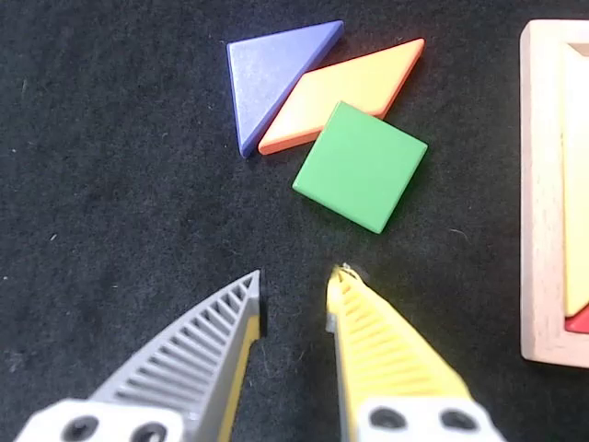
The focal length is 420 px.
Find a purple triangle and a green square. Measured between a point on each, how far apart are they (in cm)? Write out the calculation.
Purple triangle: pixel (269, 63), depth ≈ 16.0 cm
Green square: pixel (359, 168), depth ≈ 14.4 cm
Difference in the image plane ≈ 5.2 cm
Depth difference = 16.0 − 14.4 = 1.6 cm
Total distance = √(difference in the image plane² + depth difference²) = √(5.2² + 1.6²) = 5.4 cm
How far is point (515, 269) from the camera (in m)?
0.143
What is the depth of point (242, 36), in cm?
17.4
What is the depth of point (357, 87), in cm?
15.4
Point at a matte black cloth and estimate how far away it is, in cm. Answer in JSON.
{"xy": [135, 209], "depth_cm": 16.4}
